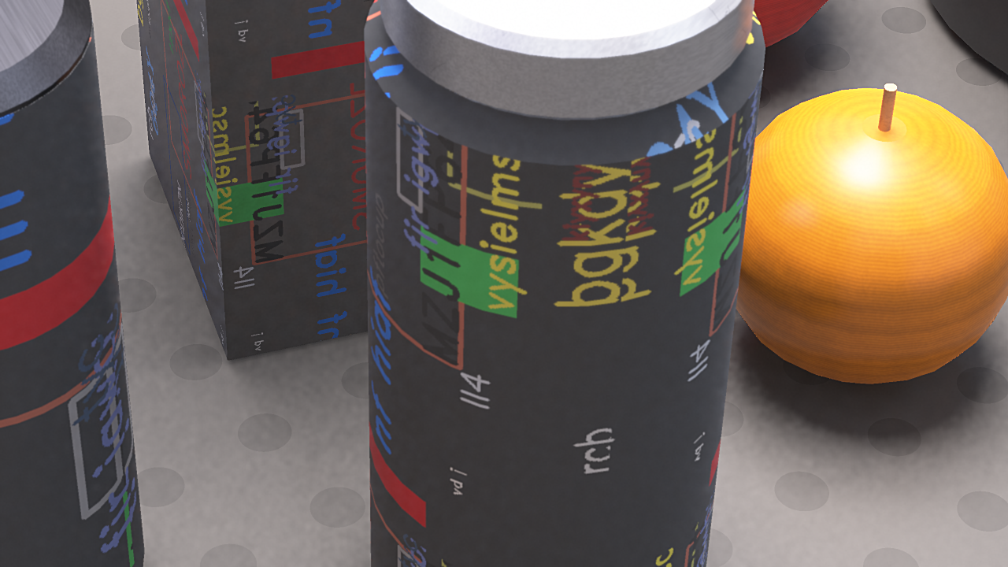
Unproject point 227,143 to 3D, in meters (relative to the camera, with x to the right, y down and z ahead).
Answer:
(-0.054, -0.027, 0.508)

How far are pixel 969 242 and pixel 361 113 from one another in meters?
0.12

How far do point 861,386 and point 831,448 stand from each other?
20mm

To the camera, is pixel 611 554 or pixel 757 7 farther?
pixel 757 7

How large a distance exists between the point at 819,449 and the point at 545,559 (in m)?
0.10

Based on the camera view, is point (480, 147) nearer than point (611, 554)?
Yes

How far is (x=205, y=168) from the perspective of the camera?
52.3cm

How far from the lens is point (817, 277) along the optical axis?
0.51 meters

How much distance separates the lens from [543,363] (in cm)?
41.7

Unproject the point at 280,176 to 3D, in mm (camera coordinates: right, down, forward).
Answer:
(-44, -21, 517)

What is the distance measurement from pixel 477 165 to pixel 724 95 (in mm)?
40

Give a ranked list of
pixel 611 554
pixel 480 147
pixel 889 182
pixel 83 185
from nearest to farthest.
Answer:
pixel 480 147 < pixel 83 185 < pixel 611 554 < pixel 889 182

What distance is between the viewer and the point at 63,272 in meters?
0.43

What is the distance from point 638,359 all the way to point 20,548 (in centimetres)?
11.8

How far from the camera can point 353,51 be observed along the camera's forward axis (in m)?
0.50

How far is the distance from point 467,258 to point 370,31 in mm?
39

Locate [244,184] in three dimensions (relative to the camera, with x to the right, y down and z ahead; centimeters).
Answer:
(-5.1, -1.9, 51.6)

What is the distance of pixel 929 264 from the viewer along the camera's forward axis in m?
0.51

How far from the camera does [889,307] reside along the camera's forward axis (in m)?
0.51

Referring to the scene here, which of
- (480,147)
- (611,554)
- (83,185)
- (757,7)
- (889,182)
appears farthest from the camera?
(757,7)

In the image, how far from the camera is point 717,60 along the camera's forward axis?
393mm

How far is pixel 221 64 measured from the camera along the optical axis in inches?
19.48
